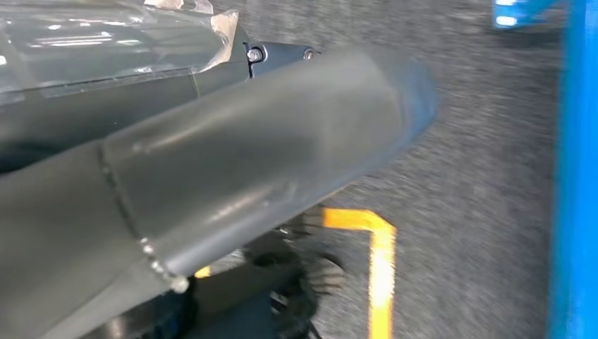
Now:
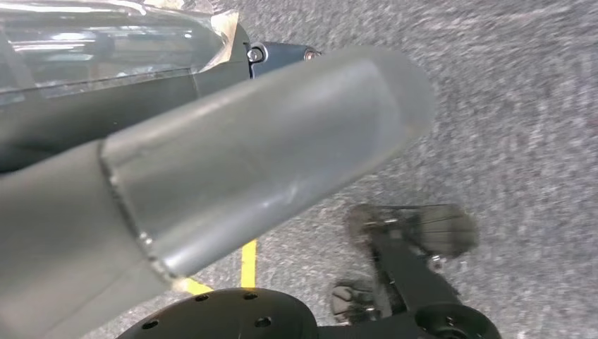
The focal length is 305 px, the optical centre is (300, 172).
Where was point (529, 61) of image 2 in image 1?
[350, 40]
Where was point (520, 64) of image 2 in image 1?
[345, 42]
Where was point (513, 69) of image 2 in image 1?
[341, 45]
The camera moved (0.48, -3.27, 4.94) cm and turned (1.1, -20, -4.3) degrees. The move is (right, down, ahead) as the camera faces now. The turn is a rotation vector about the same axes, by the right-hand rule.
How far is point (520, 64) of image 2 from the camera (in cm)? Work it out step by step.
Same point in image 1: (345, 42)
Lens distortion: small
With the camera's turn undone = (345, 42) rotated by (-1.1, 20, 4.3) degrees = (475, 41)
Disparity in x = 475 - 520 = -45 px
Pixels from centre = 475 - 300 = 175 px
Depth = (focal length * move right - pixels from centre * move ahead) / disparity = (305 * 0.48 - 175 * 4.94) / (-45) = (146.4 - 864.5) / (-45) = -718.1 / (-45) = 16.0 cm
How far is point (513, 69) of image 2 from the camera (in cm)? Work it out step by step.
Same point in image 1: (341, 45)
Lens distortion: small
With the camera's turn undone = (341, 45) rotated by (-1.1, 20, 4.3) degrees = (470, 45)
Disparity in x = 470 - 513 = -43 px
Pixels from centre = 470 - 300 = 170 px
Depth = (focal length * move right - pixels from centre * move ahead) / disparity = (305 * 0.48 - 170 * 4.94) / (-43) = (146.4 - 839.8) / (-43) = -693.4 / (-43) = 16.1 cm
